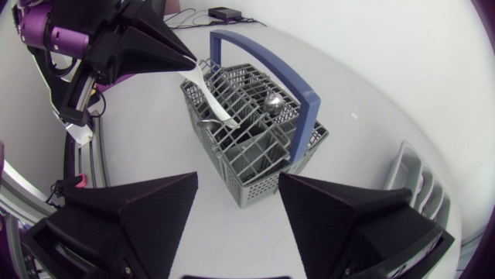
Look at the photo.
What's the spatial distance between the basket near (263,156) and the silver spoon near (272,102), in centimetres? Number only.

7.7

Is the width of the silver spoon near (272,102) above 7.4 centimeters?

No

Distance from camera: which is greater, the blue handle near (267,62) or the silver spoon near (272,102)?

silver spoon

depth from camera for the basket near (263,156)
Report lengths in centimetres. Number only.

20.6

